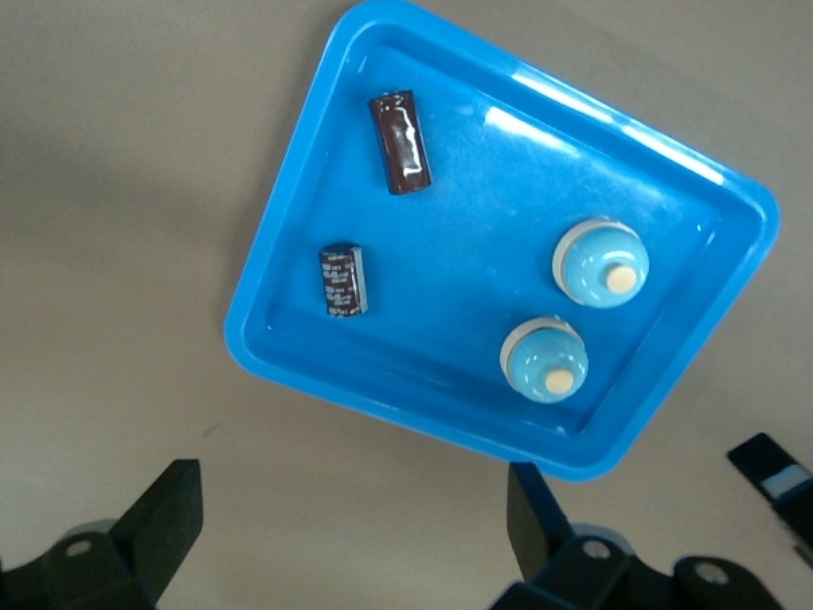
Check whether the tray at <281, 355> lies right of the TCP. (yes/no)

no

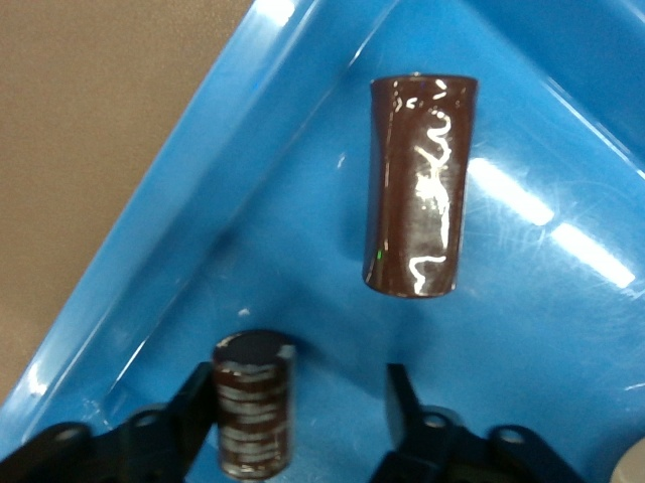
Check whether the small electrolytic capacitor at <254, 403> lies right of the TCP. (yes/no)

no

